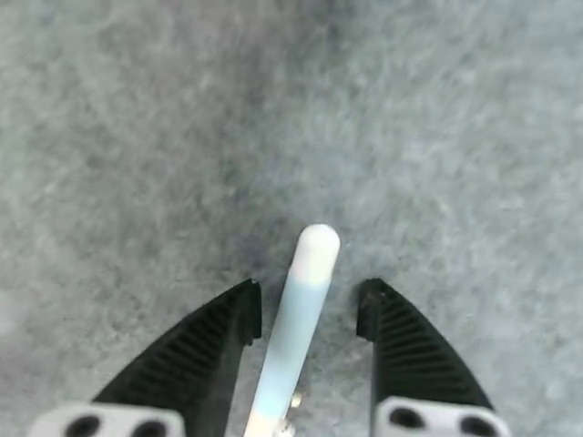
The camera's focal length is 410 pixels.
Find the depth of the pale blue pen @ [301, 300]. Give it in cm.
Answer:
13.9 centimetres
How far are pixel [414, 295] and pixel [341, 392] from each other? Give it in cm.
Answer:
5.7 centimetres
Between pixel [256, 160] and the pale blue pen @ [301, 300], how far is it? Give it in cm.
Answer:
4.9 centimetres
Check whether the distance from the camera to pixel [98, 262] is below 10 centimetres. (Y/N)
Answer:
N
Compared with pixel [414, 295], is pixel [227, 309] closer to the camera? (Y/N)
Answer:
Y
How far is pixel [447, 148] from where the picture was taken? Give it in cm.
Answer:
11.9 centimetres
